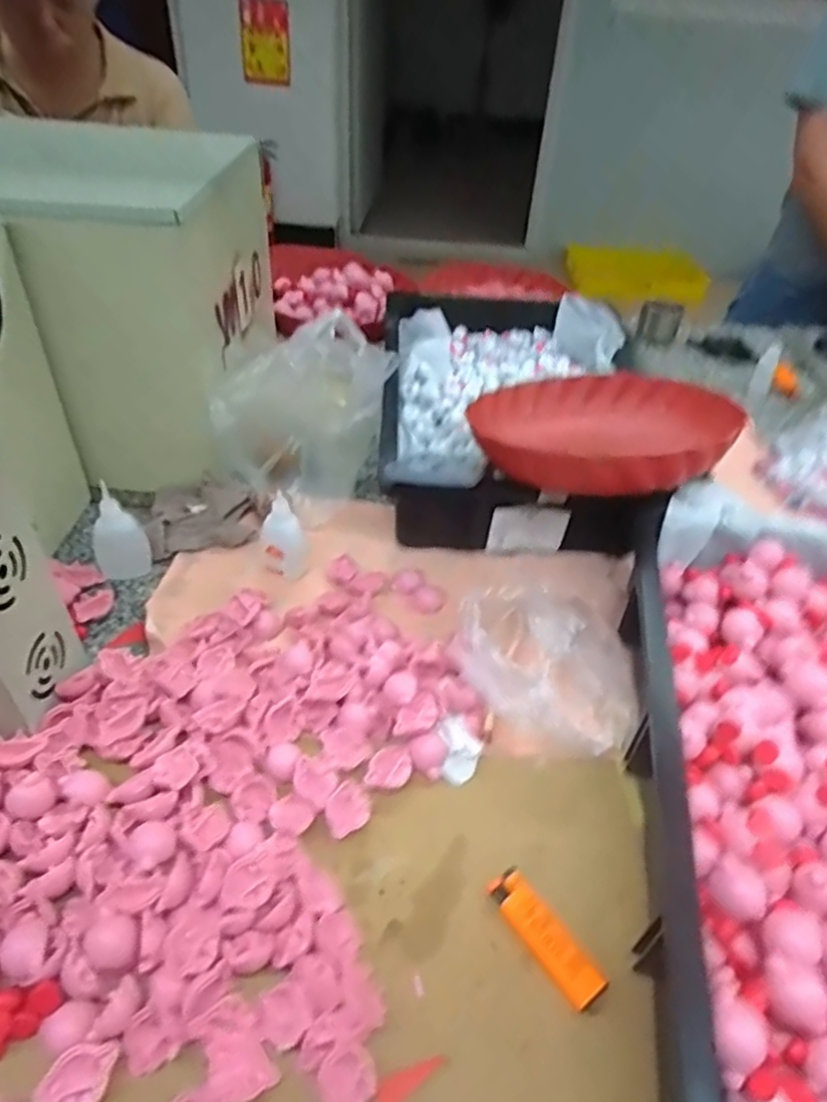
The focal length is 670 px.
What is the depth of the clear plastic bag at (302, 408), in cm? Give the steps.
Opposite edges: (333, 310), (332, 503)
Actual size ≈ 18.3 cm
Apparent size = sqrt((333 - 332)^2 + (503 - 310)^2) = 193 px
Distance from the camera = focal length * actual size / apparent size = 670 * 18.3 / 193 = 63.5 cm
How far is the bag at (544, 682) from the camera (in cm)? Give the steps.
Opposite edges: (460, 669), (633, 670)
Actual size ≈ 13.3 cm
Apparent size = sqrt((633 - 460)^2 + (670 - 669)^2) = 173 px
Distance from the camera = focal length * actual size / apparent size = 670 * 13.3 / 173 = 51.5 cm
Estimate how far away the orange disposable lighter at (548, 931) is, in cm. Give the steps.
Opposite edges: (497, 877), (595, 1000)
Actual size ≈ 9.2 cm
Apparent size = sqrt((595 - 497)^2 + (1000 - 877)^2) = 157 px
Distance from the camera = focal length * actual size / apparent size = 670 * 9.2 / 157 = 39.3 cm
